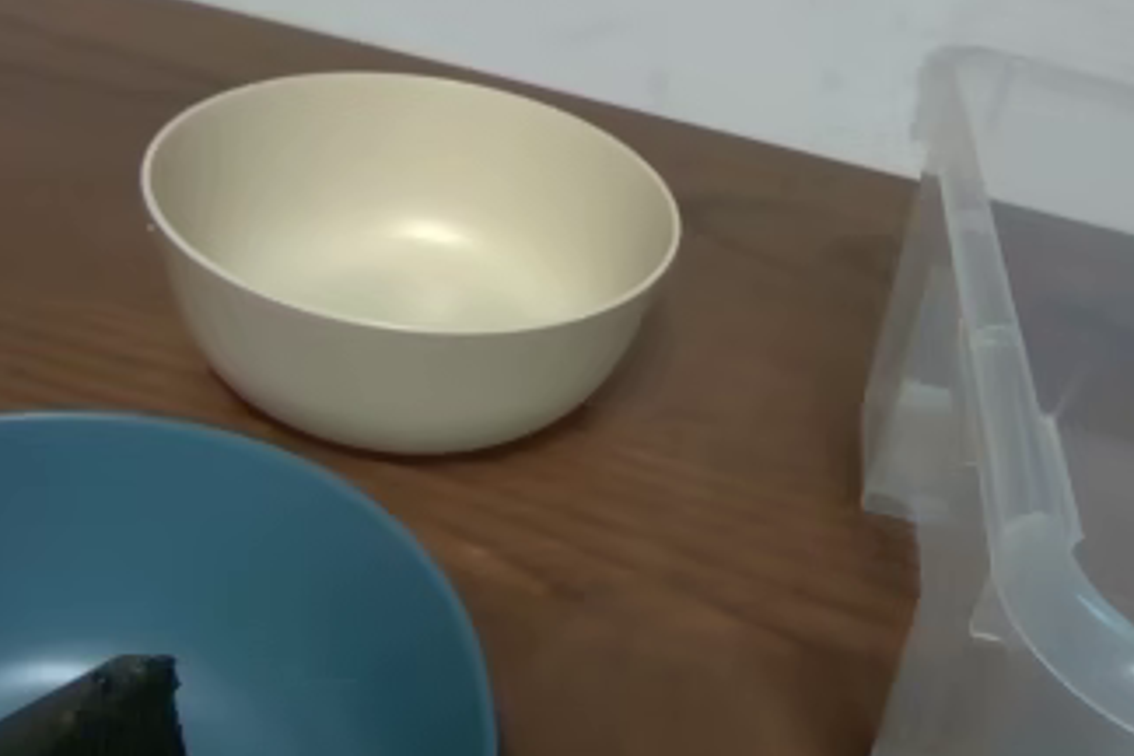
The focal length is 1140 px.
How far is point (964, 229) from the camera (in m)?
0.268
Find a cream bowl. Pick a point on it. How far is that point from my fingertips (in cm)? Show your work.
Where the fingertips would meet: at (693, 709), depth ≈ 9.5 cm
Cream bowl: at (421, 236), depth ≈ 43.9 cm
Ahead = object depth - fingertip depth = 43.9 - 9.5 = 34.4 cm
Right of the fingertips ≈ -10.8 cm
Down from the fingertips ≈ -6.1 cm
Straight-line distance = √(ahead² + right² + down²) = √(34.4² + (-10.8)² + (-6.1)²) = 36.6 cm
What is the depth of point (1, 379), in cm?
34.5
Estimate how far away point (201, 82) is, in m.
0.531
